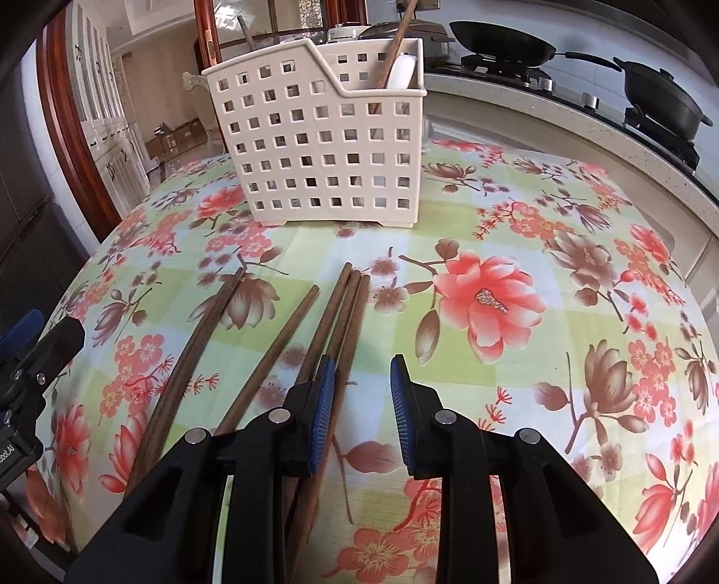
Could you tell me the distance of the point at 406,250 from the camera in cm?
19.6

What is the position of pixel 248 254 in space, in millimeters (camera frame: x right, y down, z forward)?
(-92, -35, 211)

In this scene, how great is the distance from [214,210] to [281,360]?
0.219 metres

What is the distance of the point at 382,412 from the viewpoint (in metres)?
0.124

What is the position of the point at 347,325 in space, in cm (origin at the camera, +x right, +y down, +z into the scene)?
(-0.8, 1.6, 15.7)

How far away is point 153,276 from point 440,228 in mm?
262

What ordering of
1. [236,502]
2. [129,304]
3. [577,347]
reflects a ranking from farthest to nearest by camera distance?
[129,304], [577,347], [236,502]

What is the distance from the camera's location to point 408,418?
0.258ft

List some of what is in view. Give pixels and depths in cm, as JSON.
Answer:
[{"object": "single chopstick", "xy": [288, 333], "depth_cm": 15.7}, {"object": "white perforated basket", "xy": [324, 148], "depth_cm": 16.9}]

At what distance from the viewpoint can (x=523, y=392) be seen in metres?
0.121

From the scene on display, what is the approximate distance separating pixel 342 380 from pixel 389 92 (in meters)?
0.164

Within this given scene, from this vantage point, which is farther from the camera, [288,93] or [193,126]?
[193,126]

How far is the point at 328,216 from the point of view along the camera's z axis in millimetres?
215

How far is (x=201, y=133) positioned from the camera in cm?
391.8

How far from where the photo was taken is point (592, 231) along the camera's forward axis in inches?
8.02

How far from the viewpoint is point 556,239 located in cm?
19.7

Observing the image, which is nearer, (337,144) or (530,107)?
(337,144)

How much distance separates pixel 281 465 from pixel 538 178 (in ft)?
1.247
